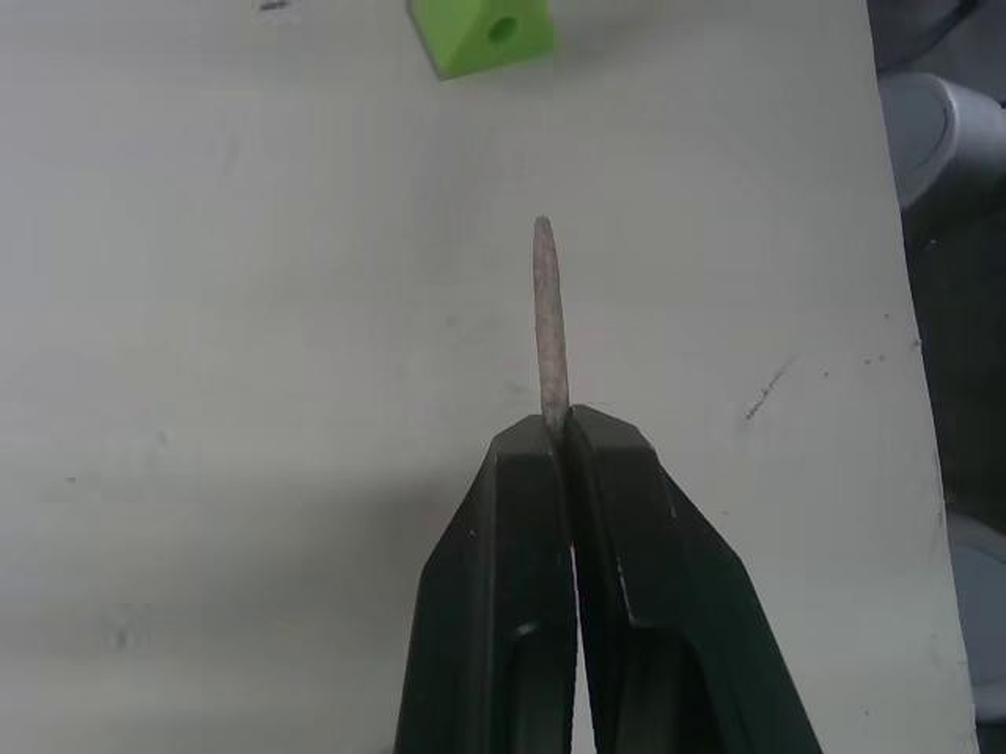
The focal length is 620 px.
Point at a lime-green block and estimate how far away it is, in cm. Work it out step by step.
Location: (480, 32)
Edges: (420, 39), (554, 39)
Size in pixels = 554 − 420 = 134 px
Real size ≈ 3.4 cm
Depth = focal length × real size / size in pixels = 620 × 3.4 / 134 = 15.7 cm
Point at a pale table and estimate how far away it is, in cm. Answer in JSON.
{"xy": [238, 395], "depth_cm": 12.6}
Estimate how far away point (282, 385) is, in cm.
12.7
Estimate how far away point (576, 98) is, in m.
0.158
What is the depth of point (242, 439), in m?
0.123
